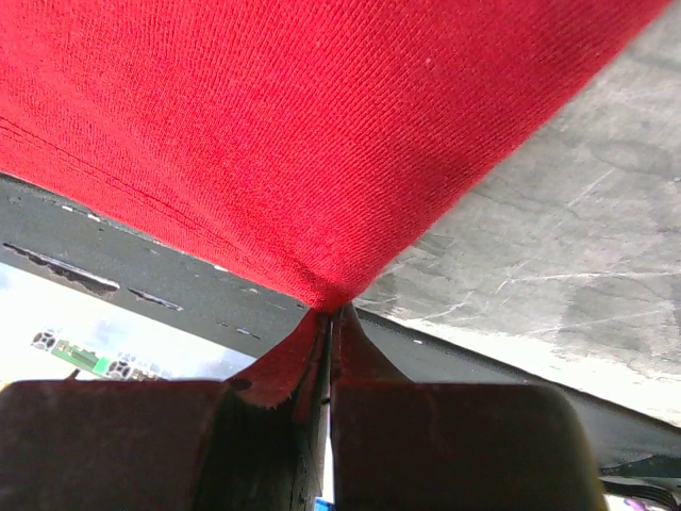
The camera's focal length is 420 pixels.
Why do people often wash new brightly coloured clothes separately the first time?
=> Loose dye can run in the wash and stain other clothes.
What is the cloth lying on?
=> The cloth is lying on a scuffed grey surface with a dark edge.
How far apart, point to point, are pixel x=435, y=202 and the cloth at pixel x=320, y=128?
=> The distance is about 27 mm.
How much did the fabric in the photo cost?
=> The photo doesn't show what the fabric cost, so I can't tell.
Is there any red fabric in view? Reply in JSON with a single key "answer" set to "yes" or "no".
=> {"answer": "yes"}
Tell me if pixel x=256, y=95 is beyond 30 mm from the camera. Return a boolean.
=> true
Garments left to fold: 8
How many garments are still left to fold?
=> 8 garments
